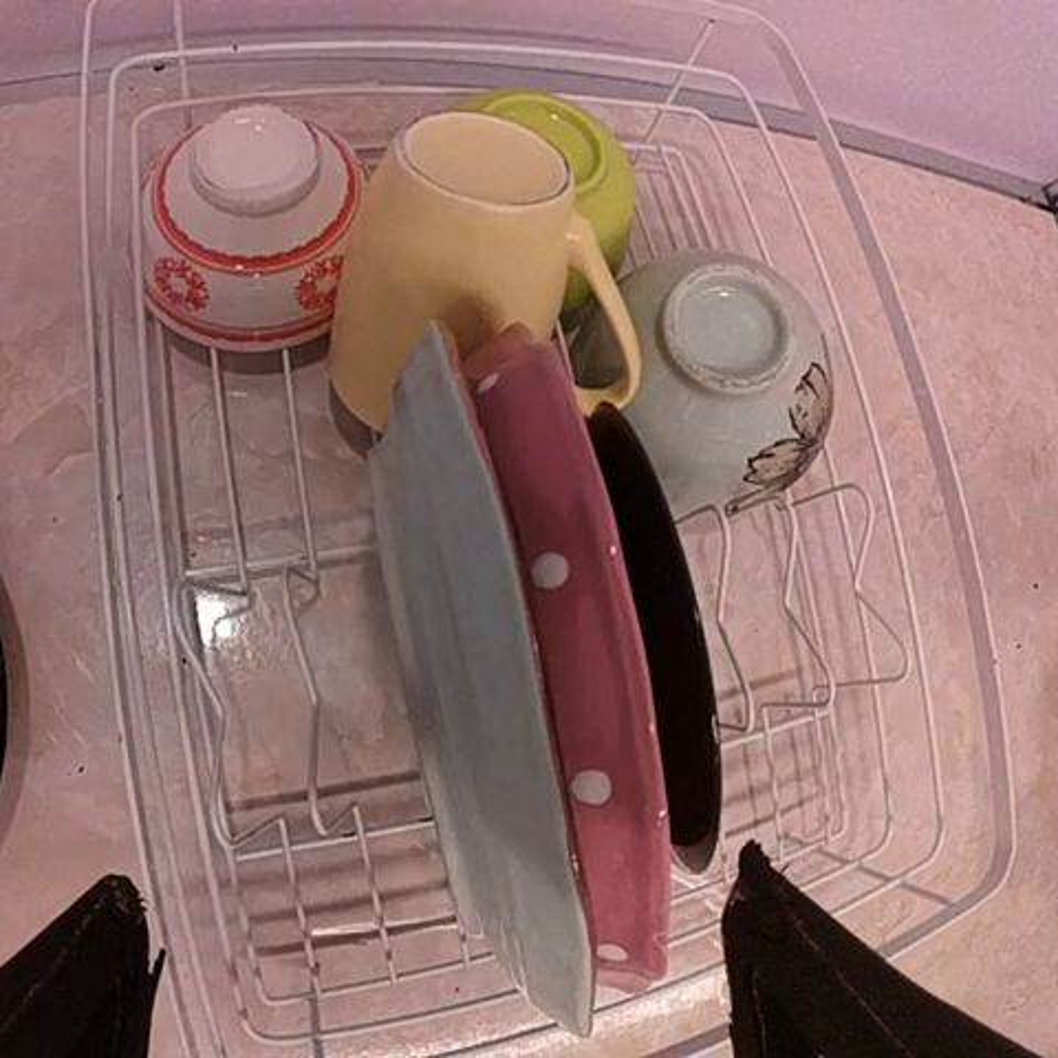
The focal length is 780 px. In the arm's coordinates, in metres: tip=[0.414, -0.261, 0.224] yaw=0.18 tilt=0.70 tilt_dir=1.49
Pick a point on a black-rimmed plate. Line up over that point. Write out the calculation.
Black-rimmed plate: pixel (660, 583)
Where the gripper would land: (319, 774)
Offset right in the picture ≈ 0.072 m
Offset up in the picture ≈ 0.055 m
Picture right, in the arm's axes = (cos(yaw), sin(yaw)) = (cos(0.18), sin(0.18)) = (0.984, 0.179)
Picture up, in the arm's axes = (-sin(yaw), cos(yaw)) = (-0.179, 0.984)
Move = offset right × picture right + offset up × picture up = 0.072 × (0.984, 0.179) + 0.055 × (-0.179, 0.984) = (0.061, 0.067) m
Goal = tip + move = (0.414, -0.261) + (0.061, 0.067) = (0.475, -0.194) m
Distance to move = √(0.061² + 0.067²) = 0.091 m
Already lined up (within 0.02 m)? 0.091 ≥ 0.02, so no
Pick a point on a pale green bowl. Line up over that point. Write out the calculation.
Pale green bowl: pixel (596, 159)
Where the gripper would land: (319, 774)
Offset right in the picture ≈ 0.108 m
Offset up in the picture ≈ 0.246 m
Picture right, in the arm's axes = (cos(yaw), sin(yaw)) = (cos(0.18), sin(0.18)) = (0.984, 0.179)
Picture up, in the arm's axes = (-sin(yaw), cos(yaw)) = (-0.179, 0.984)
Move = offset right × picture right + offset up × picture up = 0.108 × (0.984, 0.179) + 0.246 × (-0.179, 0.984) = (0.062, 0.261) m
Goal = tip + move = (0.414, -0.261) + (0.062, 0.261) = (0.476, 0.000) m
Distance to move = √(0.062² + 0.261²) = 0.268 m
Already lined up (within 0.02 m)? 0.268 ≥ 0.02, so no
